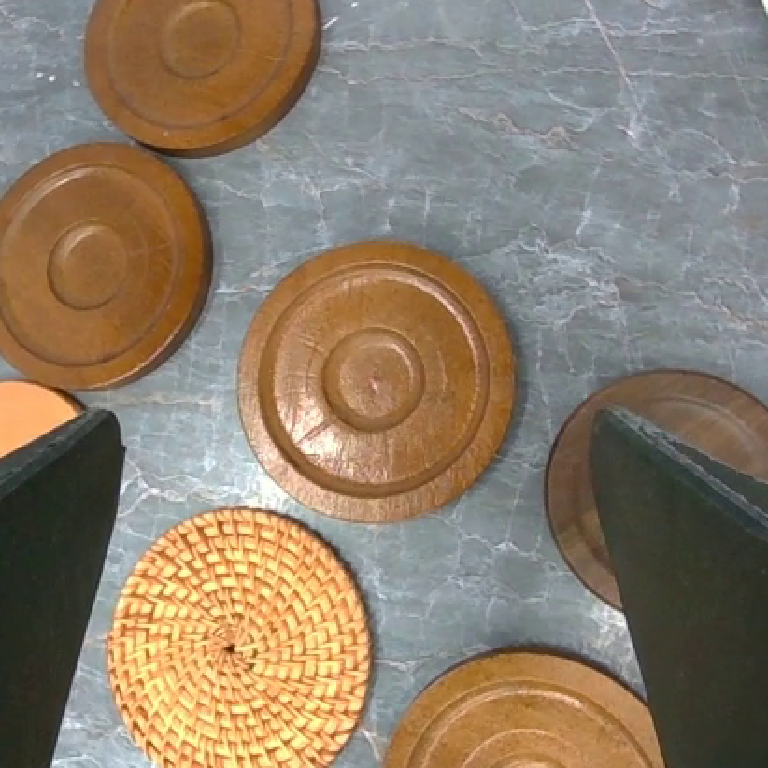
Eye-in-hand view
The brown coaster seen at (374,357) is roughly 10.9 centimetres across.
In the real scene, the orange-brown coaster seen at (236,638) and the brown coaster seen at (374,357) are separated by 12.1 centimetres, point to point.
